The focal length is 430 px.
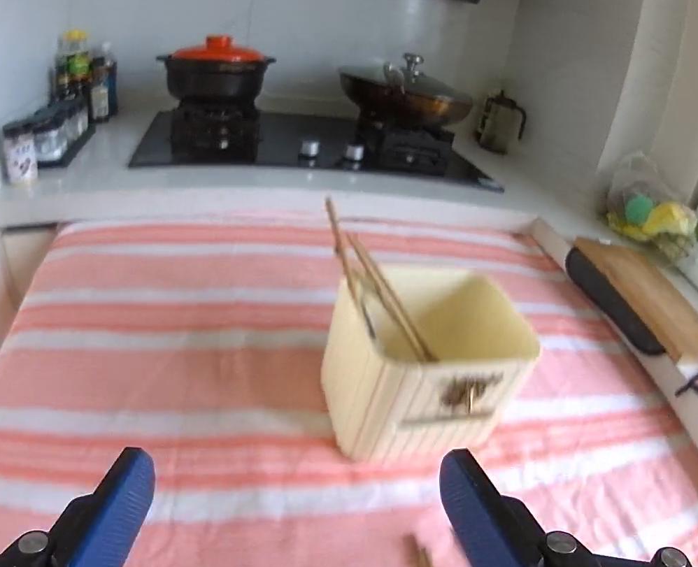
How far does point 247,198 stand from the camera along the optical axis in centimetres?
65.4

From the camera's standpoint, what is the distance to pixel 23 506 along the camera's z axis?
0.778 ft

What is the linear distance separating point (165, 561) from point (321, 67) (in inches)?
45.97

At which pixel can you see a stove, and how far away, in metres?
[312,146], 0.782 metres

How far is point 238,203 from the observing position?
2.144ft

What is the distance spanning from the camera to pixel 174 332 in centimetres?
43.7

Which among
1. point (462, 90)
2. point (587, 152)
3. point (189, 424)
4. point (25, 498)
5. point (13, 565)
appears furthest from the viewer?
point (462, 90)

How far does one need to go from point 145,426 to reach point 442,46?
1.238m

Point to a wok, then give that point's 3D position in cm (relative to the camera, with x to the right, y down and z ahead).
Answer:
(403,94), at (11.6, -37.8, 80.1)

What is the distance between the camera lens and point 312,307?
52.0cm

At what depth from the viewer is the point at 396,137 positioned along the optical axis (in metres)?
0.913

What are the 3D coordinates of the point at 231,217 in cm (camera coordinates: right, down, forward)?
(-18.2, -10.8, 66.1)

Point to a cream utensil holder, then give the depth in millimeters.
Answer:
[428,370], 298 millimeters

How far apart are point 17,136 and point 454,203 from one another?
2.512ft

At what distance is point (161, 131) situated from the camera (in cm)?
82.9

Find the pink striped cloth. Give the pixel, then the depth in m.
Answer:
(187, 380), 0.388 m

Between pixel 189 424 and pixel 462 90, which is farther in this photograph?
pixel 462 90

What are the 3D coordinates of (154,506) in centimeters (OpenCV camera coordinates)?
(-14.9, 17.1, 27.8)

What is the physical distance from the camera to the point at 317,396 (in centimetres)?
40.9

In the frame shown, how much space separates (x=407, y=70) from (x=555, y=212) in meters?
0.452

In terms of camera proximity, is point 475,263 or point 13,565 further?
point 475,263

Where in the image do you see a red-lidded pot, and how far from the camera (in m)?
(218, 69), 0.731 m
